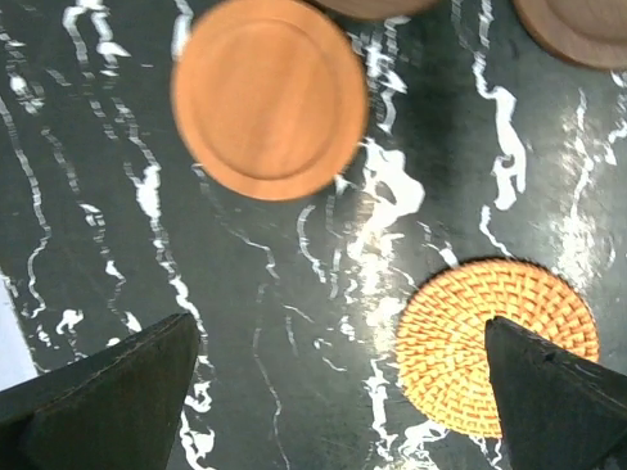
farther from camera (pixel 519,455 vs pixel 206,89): pixel 206,89
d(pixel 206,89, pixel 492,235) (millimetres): 148
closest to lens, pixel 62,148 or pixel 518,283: pixel 518,283
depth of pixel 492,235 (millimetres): 229
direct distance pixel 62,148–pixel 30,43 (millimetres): 51
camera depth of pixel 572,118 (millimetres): 208
